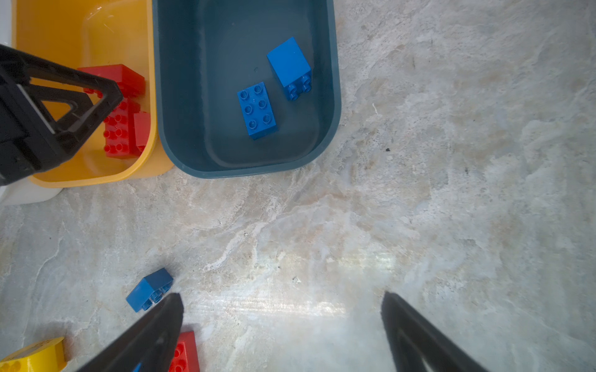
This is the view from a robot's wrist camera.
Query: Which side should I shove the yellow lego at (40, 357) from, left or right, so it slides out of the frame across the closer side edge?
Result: Right
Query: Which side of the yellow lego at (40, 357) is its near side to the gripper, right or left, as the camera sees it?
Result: Right
